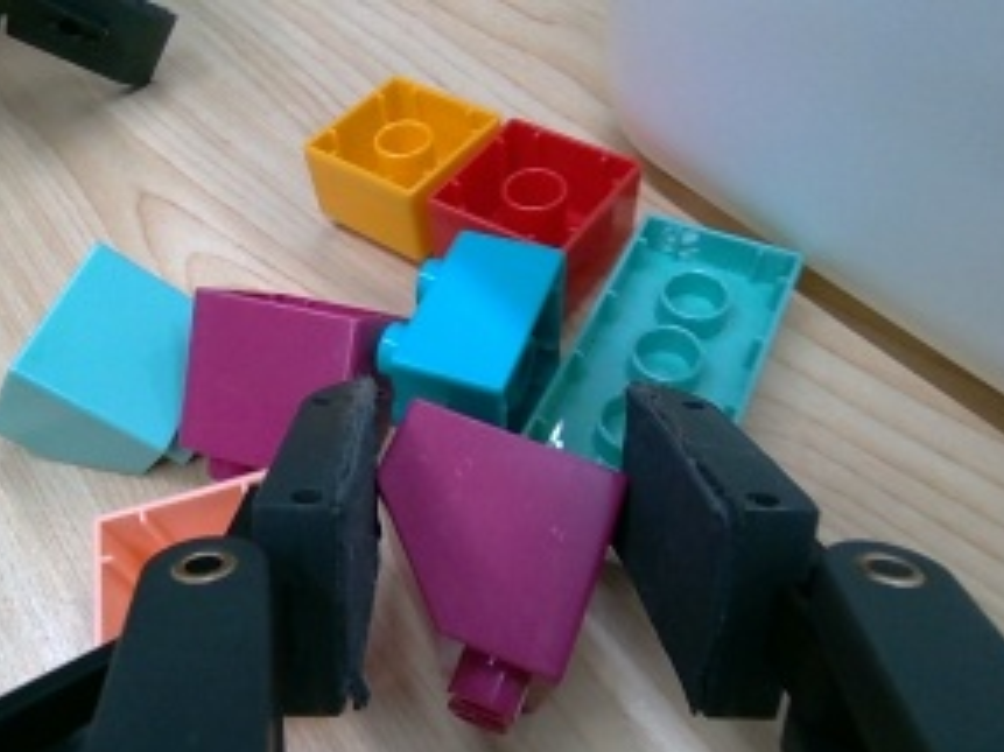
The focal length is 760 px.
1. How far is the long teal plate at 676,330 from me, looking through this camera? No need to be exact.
Roughly 14cm.
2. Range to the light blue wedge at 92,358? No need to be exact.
It's about 13cm away.
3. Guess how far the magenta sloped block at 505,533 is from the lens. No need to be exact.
The camera is 9cm from the magenta sloped block at 505,533.
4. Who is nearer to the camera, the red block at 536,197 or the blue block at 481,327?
It's the blue block.
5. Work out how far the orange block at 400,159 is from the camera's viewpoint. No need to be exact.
16cm.
